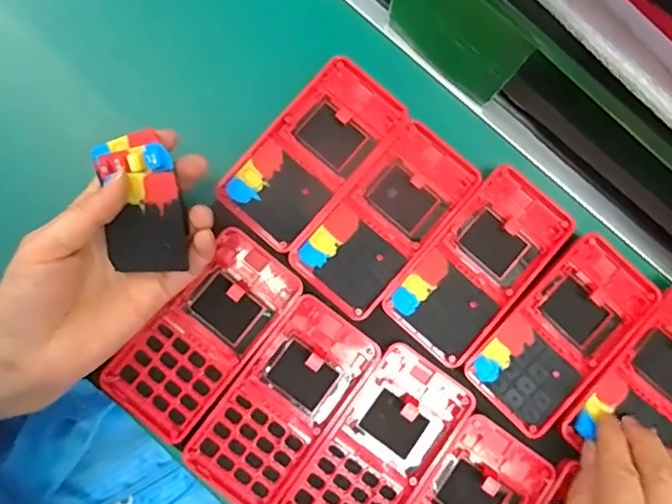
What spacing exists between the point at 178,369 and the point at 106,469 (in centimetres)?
11.1

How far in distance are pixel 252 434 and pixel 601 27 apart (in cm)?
28.1

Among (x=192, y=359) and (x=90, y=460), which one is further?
(x=90, y=460)

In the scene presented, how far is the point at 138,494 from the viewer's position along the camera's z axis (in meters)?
0.385

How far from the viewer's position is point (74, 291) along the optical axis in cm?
29.6

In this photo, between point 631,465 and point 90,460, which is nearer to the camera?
point 631,465

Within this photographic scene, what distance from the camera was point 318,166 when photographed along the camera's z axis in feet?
1.170

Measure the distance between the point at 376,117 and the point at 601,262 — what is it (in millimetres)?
173

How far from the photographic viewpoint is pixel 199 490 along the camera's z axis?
0.401 m

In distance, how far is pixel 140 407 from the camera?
332 mm

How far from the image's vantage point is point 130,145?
304mm

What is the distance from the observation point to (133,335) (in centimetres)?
31.7

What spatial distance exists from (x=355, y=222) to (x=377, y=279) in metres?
0.037

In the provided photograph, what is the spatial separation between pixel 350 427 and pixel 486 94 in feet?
0.749

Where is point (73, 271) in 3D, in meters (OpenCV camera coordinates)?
(-0.139, 0.010, 0.292)

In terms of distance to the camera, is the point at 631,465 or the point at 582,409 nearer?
the point at 631,465

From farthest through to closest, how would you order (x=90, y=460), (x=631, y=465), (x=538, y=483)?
(x=90, y=460) → (x=538, y=483) → (x=631, y=465)

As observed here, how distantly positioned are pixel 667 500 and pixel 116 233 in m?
0.312

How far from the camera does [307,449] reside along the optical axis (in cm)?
33.2

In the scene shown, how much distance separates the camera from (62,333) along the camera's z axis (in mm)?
294

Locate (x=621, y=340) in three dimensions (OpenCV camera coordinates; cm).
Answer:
(17.6, 5.4, 34.7)

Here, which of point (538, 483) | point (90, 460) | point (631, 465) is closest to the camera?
point (631, 465)

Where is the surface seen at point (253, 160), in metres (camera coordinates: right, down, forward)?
(-0.052, -0.058, 0.348)
